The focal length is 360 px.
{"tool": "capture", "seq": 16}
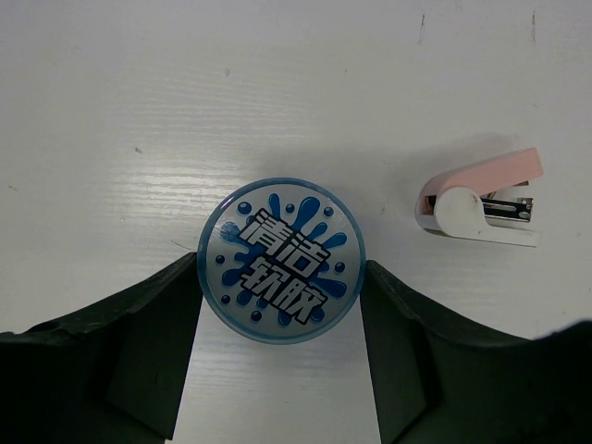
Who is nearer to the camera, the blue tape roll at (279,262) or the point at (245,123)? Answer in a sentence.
Of the point at (245,123) and the blue tape roll at (279,262), the one nearer the lens is the blue tape roll at (279,262).

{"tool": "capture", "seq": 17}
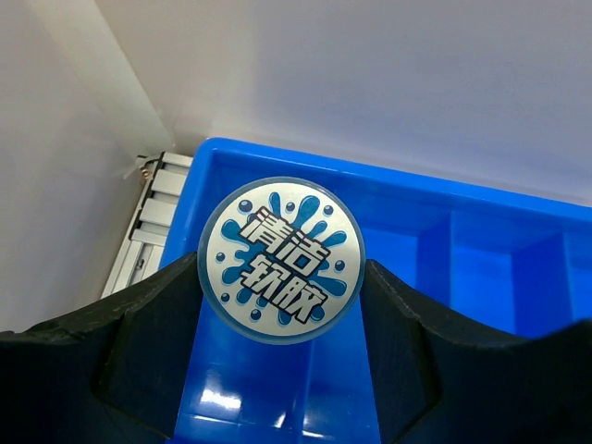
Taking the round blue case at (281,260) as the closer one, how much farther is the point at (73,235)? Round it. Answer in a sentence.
With the round blue case at (281,260) set to zero depth, the point at (73,235) sits at 12cm.

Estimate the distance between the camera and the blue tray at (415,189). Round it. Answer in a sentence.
The distance between the lens and the blue tray at (415,189) is 23cm.

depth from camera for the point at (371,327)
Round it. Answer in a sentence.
The camera is separated from the point at (371,327) by 12cm.

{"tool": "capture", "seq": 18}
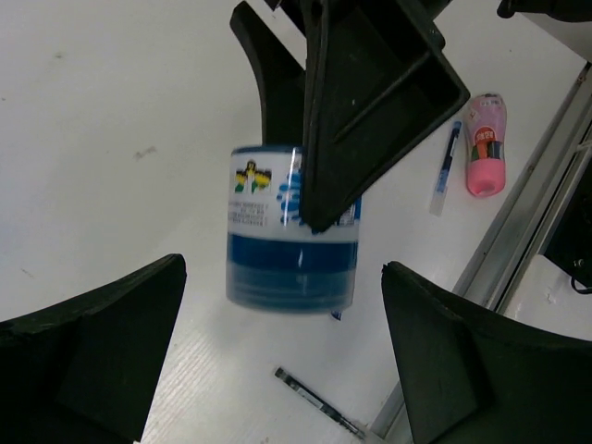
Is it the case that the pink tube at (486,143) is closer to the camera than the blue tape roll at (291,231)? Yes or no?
No

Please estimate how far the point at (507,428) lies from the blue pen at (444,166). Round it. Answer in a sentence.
A string stretched from the point at (507,428) to the blue pen at (444,166) would measure 45cm.

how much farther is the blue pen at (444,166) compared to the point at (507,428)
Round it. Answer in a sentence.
How much farther the blue pen at (444,166) is than the point at (507,428) from the camera: 41cm.

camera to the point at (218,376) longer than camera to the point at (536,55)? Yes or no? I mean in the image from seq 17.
Yes

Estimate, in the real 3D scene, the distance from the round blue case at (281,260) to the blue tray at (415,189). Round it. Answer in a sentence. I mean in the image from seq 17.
The distance of the round blue case at (281,260) from the blue tray at (415,189) is about 13cm.

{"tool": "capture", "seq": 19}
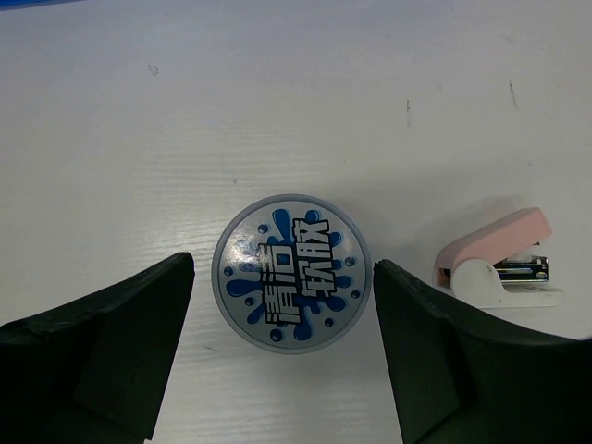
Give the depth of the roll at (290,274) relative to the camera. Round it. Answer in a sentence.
From the lens, the roll at (290,274) is about 14cm away.

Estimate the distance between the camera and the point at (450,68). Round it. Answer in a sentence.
Relative to the camera, the point at (450,68) sits at a depth of 22cm.

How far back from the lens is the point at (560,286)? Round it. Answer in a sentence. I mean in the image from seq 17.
The z-distance from the camera to the point at (560,286) is 24cm.

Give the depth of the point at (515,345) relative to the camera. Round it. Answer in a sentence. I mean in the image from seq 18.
The point at (515,345) sits 6cm from the camera.

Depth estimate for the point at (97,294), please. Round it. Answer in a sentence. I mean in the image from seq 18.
The point at (97,294) appears at a camera distance of 10cm.

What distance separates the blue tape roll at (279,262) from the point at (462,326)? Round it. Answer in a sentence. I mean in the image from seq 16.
The blue tape roll at (279,262) and the point at (462,326) are 7cm apart.

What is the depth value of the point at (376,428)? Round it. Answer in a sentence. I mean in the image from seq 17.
The point at (376,428) sits 25cm from the camera.

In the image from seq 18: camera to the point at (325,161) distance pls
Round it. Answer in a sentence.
The photo places the point at (325,161) at a depth of 14cm.

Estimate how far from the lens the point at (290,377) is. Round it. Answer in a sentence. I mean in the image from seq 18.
The camera depth at the point at (290,377) is 38cm.

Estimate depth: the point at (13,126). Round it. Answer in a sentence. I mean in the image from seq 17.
The range from the camera to the point at (13,126) is 18cm.

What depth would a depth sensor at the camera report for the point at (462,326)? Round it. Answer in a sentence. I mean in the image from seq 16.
The point at (462,326) is at a depth of 8cm.

